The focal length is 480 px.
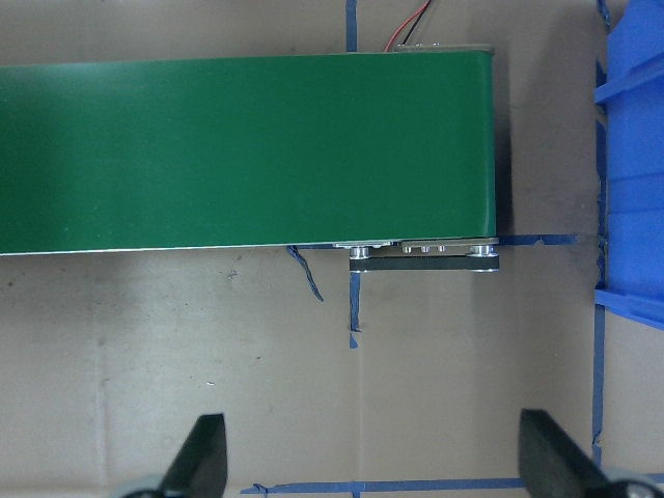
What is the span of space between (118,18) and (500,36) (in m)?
0.361

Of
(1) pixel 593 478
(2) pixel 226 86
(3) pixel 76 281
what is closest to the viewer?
(1) pixel 593 478

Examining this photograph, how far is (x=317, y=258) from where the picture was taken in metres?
0.463

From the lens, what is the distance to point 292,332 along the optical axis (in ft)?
1.528

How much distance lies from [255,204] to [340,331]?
0.156 m

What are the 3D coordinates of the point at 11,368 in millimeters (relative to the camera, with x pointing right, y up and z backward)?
(-318, -120, -464)

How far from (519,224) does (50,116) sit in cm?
42.2

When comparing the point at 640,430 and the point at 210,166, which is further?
the point at 640,430

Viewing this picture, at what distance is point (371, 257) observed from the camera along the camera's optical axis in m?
0.409

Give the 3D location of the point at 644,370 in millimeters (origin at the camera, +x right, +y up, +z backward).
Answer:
(303, -124, -472)

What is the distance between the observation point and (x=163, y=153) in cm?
38.6

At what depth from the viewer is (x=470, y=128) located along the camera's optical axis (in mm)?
387

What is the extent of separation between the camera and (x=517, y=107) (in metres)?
0.457

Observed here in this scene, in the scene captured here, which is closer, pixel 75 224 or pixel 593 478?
pixel 593 478

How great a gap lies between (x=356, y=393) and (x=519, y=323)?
0.568 ft

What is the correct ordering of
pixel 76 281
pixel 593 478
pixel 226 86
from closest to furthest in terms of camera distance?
pixel 593 478 < pixel 226 86 < pixel 76 281

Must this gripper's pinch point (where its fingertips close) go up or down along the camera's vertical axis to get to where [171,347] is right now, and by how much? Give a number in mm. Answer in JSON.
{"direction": "down", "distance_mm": 38}

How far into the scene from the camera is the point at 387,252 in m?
0.406

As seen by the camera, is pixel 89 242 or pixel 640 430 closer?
pixel 89 242

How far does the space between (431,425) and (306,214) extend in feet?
0.815

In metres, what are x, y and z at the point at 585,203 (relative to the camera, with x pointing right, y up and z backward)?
(0.239, 0.040, -0.463)

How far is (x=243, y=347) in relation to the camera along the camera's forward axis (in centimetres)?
46.6

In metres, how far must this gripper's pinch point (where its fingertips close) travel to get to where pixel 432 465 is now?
0.360

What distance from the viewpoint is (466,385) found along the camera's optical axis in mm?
470

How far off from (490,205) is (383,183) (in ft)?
0.292

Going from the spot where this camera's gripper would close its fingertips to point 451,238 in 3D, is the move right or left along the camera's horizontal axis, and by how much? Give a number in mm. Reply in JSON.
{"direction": "right", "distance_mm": 81}

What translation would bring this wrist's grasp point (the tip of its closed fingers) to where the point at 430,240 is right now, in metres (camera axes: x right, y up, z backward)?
(0.064, 0.065, -0.230)
